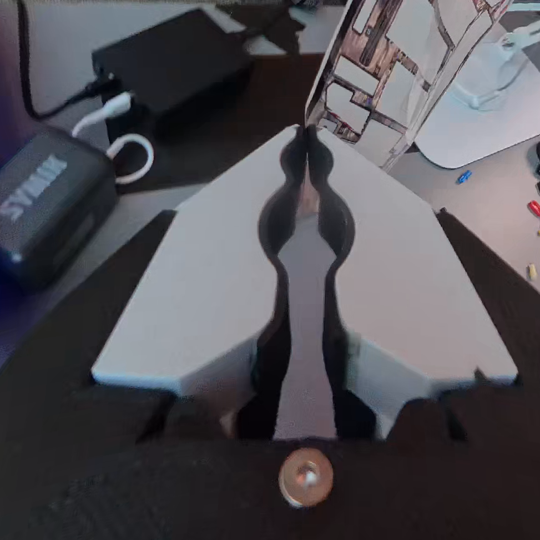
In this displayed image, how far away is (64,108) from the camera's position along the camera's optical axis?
299 millimetres

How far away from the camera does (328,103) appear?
0.469 ft

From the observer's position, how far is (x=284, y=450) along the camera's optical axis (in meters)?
0.06

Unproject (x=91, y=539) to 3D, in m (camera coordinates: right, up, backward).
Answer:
(-0.017, -0.026, -0.054)

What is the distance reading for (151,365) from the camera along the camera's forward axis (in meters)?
0.07

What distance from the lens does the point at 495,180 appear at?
39.5 centimetres

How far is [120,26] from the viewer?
0.34 metres

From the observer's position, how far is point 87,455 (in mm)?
64

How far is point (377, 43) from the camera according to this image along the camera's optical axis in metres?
0.14

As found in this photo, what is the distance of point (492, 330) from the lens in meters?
0.07
